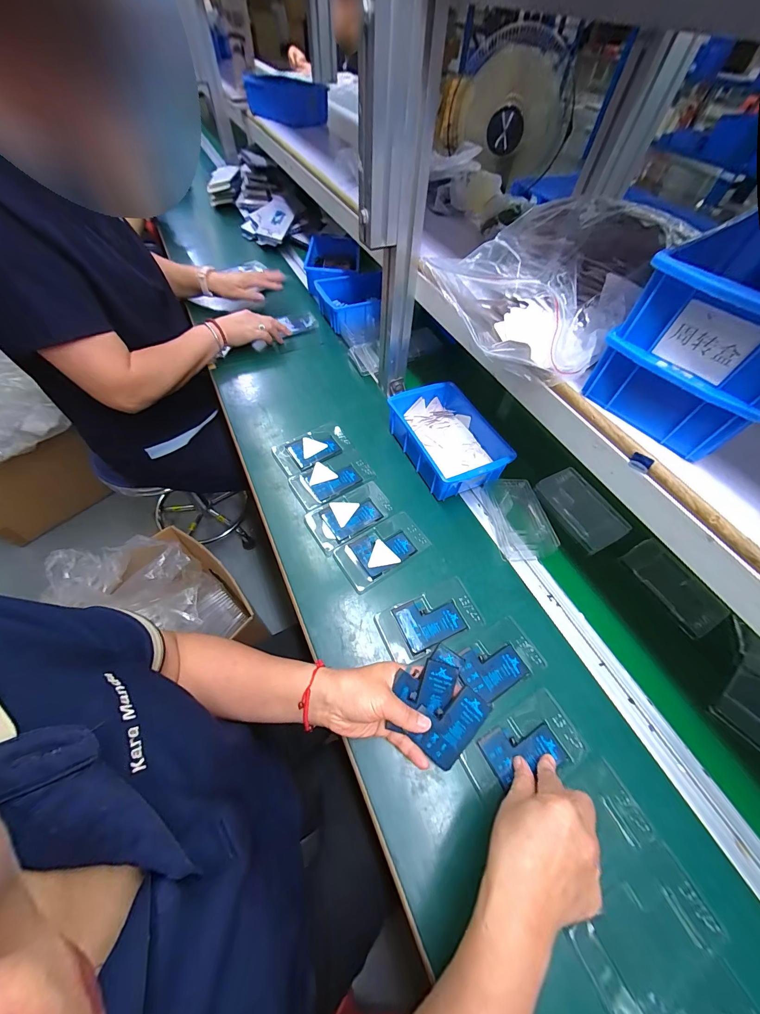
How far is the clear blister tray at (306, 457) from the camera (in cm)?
58.8
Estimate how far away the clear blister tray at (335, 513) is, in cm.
51.9
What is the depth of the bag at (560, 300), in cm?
37.3
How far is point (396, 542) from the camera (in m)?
0.49
